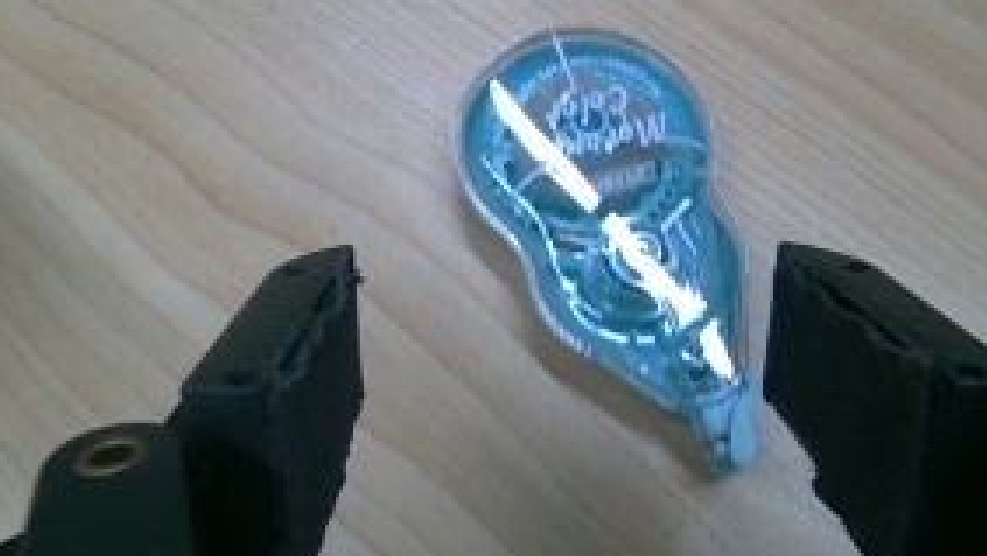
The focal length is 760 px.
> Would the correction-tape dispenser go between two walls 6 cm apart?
Yes.
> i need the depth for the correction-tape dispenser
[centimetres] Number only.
14.5
